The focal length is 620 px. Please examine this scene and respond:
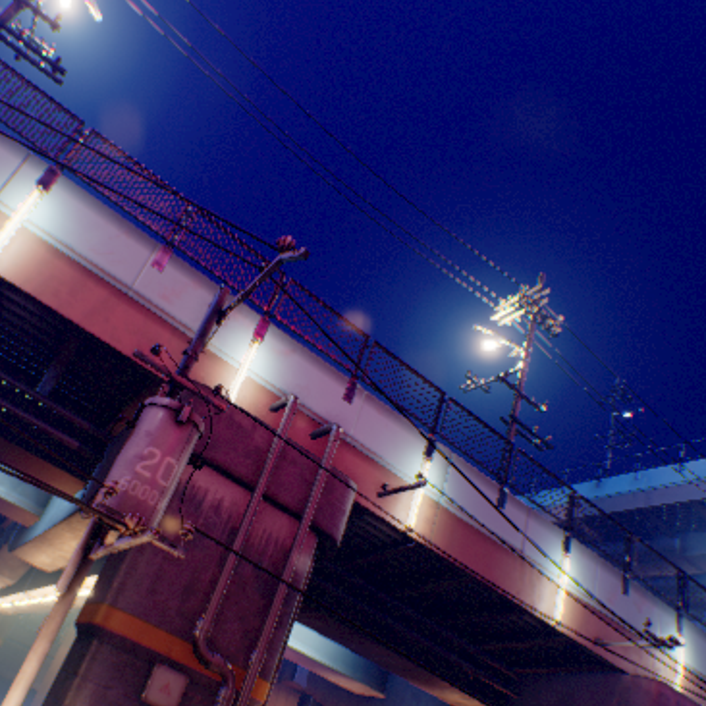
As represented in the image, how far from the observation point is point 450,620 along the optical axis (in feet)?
55.7

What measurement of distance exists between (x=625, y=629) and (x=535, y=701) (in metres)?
3.27

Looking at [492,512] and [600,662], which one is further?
[600,662]

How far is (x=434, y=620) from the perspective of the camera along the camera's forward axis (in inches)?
679

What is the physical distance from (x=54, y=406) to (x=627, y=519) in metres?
37.6

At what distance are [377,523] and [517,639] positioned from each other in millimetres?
6011

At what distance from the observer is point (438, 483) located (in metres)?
14.8

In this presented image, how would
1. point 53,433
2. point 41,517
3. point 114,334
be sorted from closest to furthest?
point 114,334 → point 53,433 → point 41,517

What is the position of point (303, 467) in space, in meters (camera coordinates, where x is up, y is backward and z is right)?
(-2.24, -11.62, -0.99)

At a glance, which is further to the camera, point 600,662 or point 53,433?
point 600,662

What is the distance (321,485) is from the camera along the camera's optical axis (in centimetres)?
1149

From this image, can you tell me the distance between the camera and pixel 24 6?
1325 cm

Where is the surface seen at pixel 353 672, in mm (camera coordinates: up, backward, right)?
(-11688, -21430, 14)

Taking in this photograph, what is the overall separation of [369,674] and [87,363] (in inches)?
643

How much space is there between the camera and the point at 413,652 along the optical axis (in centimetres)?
1681

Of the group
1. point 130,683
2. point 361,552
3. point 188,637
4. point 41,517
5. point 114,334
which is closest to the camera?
point 130,683

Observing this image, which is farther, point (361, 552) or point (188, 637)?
point (361, 552)

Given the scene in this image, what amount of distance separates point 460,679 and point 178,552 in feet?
47.7

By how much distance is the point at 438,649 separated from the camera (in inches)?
667

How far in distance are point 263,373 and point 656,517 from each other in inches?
1355

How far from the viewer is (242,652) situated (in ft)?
31.4

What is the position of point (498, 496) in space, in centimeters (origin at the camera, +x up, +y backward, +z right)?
(-369, -1588, 352)

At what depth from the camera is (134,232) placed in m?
12.1
